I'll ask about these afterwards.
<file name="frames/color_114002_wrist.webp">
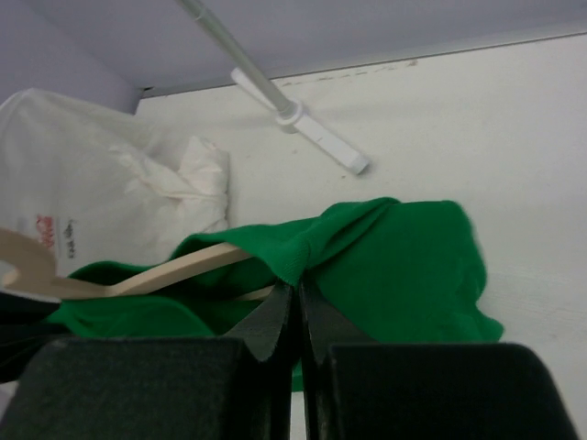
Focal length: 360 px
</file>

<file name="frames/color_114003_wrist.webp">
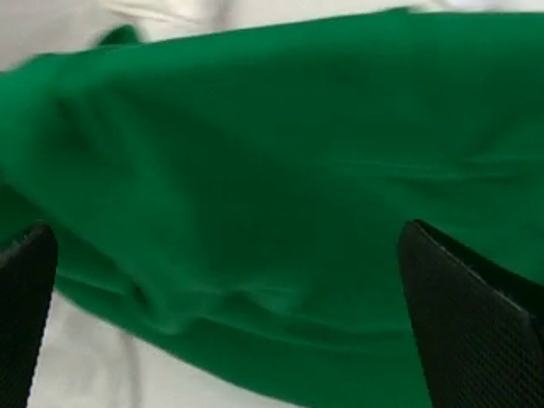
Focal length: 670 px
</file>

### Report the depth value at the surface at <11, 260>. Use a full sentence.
The z-distance from the camera to the surface at <11, 260> is 11.6 cm.

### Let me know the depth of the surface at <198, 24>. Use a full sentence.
In this image, the depth of the surface at <198, 24> is roughly 62.4 cm.

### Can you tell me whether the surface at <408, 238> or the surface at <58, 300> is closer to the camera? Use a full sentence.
The surface at <408, 238> and the surface at <58, 300> differ in depth, and the closer of them is the surface at <408, 238>.

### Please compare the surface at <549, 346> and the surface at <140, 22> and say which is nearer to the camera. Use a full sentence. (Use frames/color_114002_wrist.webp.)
Between the surface at <549, 346> and the surface at <140, 22>, the one closer to the camera is the surface at <549, 346>.

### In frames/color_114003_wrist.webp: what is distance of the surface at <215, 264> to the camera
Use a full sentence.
The surface at <215, 264> sits 21.0 cm from the camera.

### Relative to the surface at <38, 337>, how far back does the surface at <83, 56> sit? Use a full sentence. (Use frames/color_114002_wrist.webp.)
With the surface at <38, 337> set to zero depth, the surface at <83, 56> sits at 57.5 cm.

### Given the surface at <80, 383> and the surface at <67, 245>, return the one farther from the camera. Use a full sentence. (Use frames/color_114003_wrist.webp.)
From the camera's viewpoint, the farther of the surface at <80, 383> and the surface at <67, 245> is the surface at <80, 383>.

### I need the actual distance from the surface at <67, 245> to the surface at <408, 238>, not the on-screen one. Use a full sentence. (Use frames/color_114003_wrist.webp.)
The direct distance between the surface at <67, 245> and the surface at <408, 238> works out to 12.2 cm.

